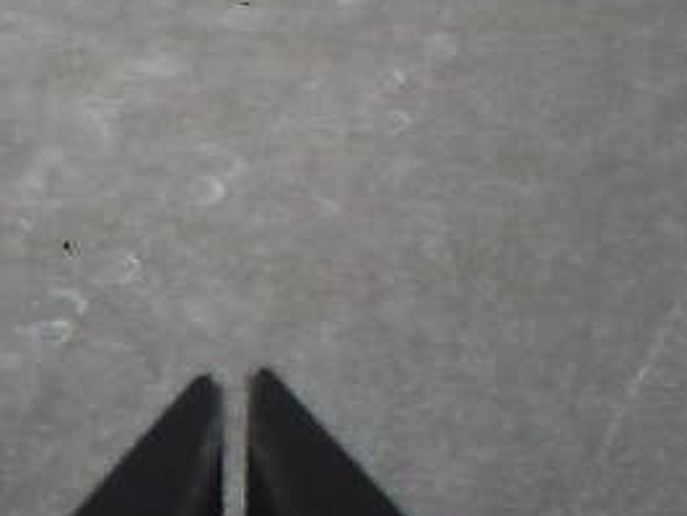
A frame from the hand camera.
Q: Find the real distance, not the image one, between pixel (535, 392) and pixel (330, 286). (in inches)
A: 2.4in
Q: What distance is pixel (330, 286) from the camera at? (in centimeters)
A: 32.2cm
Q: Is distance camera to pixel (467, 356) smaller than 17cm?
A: No
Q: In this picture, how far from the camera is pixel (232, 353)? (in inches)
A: 11.8in
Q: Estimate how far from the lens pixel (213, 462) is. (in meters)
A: 0.107m
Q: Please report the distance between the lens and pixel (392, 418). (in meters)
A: 0.286m
